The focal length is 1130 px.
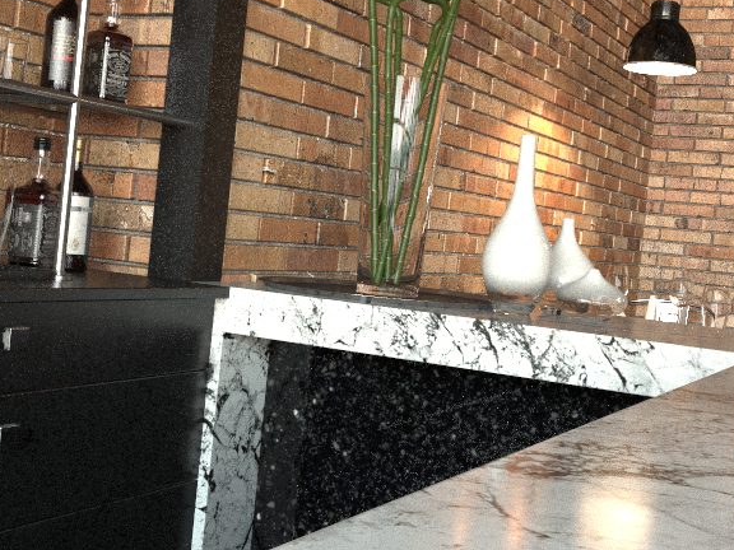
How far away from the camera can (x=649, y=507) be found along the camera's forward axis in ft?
2.36

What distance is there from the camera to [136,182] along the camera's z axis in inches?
104

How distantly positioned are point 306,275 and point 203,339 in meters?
0.58

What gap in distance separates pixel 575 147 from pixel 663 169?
4.60ft

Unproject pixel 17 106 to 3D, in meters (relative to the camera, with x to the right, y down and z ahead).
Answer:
(-0.79, -0.38, 2.57)

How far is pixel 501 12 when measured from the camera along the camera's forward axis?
13.3 ft

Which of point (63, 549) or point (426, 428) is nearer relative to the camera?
point (63, 549)

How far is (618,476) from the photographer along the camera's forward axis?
2.64ft

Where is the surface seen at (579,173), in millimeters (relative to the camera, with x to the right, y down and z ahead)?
(961, -459, 5077)

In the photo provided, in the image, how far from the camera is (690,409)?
1197mm

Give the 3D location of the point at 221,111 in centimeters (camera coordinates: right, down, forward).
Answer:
(-33, -37, 257)

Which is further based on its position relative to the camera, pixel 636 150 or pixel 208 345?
pixel 636 150

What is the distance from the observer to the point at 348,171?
3197 mm

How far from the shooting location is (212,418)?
2.51 metres

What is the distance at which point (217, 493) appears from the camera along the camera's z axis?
2.55 m

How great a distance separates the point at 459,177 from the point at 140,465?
1.85m

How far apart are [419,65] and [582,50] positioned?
1714mm

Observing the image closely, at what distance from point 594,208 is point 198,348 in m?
3.25

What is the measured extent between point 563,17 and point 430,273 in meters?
1.57

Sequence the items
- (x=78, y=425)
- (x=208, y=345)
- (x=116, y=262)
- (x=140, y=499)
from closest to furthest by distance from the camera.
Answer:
1. (x=78, y=425)
2. (x=140, y=499)
3. (x=208, y=345)
4. (x=116, y=262)

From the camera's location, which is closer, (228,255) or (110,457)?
(110,457)

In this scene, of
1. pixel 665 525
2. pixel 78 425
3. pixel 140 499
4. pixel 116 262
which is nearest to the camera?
pixel 665 525

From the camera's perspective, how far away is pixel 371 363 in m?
2.56
